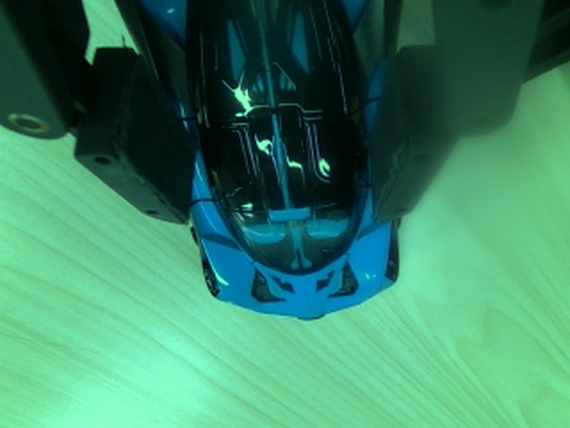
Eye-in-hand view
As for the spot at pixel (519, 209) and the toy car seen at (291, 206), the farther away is the spot at pixel (519, 209).
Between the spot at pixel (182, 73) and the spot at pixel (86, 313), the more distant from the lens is the spot at pixel (86, 313).
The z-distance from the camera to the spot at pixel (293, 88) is 7.8 cm.
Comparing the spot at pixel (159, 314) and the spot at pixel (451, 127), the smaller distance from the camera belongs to the spot at pixel (451, 127).
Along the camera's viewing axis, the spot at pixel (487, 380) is 20.2 cm out.
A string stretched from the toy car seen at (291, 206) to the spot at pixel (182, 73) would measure 3.6 cm.
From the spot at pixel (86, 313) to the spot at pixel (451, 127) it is 17.3 cm.
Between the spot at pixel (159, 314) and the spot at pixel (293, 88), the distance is 13.5 cm.
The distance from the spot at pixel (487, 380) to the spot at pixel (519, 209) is 11.2 cm.
